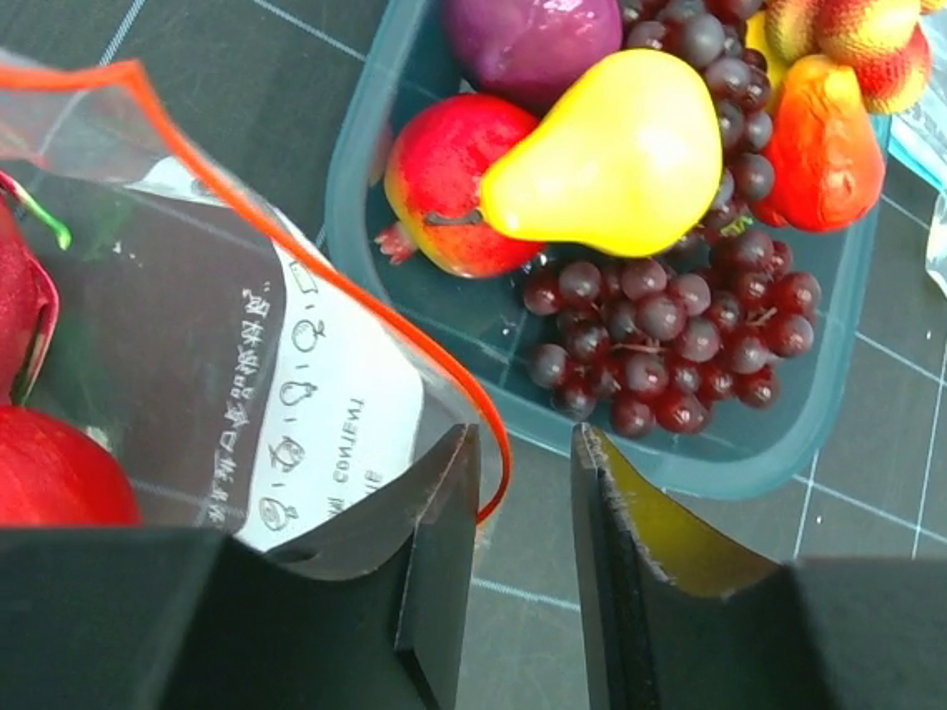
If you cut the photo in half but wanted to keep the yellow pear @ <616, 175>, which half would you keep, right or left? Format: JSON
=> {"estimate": "right"}
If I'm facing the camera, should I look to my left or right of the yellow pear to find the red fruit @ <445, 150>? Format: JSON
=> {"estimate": "right"}
